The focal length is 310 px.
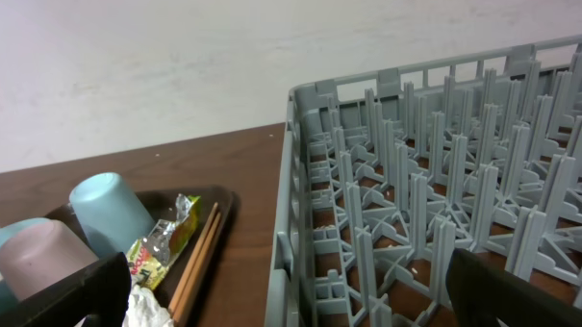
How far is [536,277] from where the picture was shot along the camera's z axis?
246 millimetres

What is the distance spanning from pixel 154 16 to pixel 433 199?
20.31 inches

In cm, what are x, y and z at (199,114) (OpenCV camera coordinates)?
(-17.9, -9.5, 60.9)

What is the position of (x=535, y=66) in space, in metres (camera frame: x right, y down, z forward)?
(0.325, -0.129, 0.413)

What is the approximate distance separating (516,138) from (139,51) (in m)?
0.57

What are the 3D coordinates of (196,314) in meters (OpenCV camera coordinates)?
(-0.085, 0.135, 0.279)

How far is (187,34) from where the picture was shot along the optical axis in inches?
21.10

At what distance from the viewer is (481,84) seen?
413 mm

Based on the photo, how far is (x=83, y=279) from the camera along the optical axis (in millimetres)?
81

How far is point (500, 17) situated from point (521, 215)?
0.46m

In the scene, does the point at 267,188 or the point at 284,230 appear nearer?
the point at 284,230

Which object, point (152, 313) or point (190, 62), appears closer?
point (152, 313)

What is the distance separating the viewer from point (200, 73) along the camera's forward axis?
0.57 meters

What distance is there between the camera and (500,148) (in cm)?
36.8

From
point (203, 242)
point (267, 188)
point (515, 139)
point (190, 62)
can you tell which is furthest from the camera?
point (190, 62)

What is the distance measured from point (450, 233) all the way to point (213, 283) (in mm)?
220

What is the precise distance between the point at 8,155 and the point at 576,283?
941 mm

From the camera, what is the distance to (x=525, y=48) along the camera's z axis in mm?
445

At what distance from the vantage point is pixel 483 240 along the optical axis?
10.65 inches

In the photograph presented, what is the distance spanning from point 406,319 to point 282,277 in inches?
4.25

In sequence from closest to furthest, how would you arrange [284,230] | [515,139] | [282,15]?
[284,230] → [515,139] → [282,15]

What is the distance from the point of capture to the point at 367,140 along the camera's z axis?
1.563 ft
